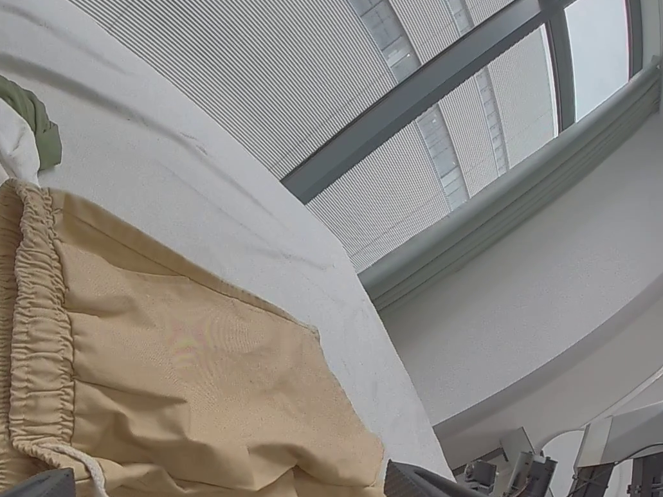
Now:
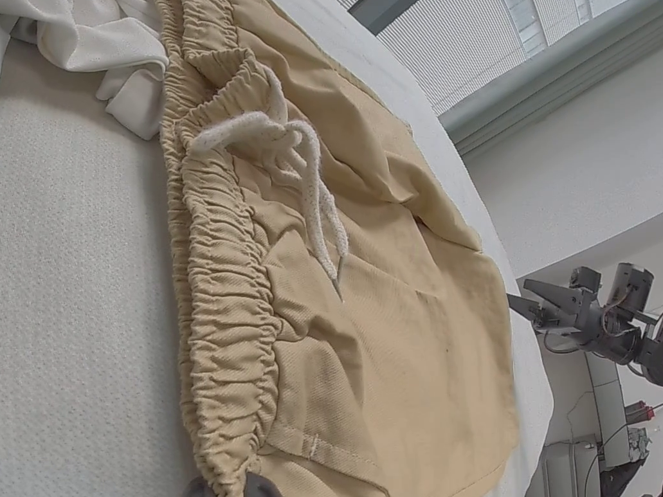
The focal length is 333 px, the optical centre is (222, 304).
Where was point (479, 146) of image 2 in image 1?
[401, 298]
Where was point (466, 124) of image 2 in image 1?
[389, 277]
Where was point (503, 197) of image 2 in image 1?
[424, 346]
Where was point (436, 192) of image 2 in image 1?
[315, 457]
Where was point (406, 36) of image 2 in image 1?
[334, 204]
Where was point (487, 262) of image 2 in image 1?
[381, 490]
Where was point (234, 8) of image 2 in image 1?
[75, 358]
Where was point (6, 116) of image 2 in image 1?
out of view
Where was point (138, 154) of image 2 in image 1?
out of view
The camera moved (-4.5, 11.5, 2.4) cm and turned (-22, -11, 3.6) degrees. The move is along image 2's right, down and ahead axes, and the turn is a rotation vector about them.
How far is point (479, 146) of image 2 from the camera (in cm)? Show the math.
Match in image 1: (401, 298)
Lens distortion: too large to triangulate
Estimated depth ~ 148.9 cm
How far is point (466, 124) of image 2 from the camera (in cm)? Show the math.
Match in image 1: (389, 277)
Lens distortion: too large to triangulate
Estimated depth ~ 138.0 cm
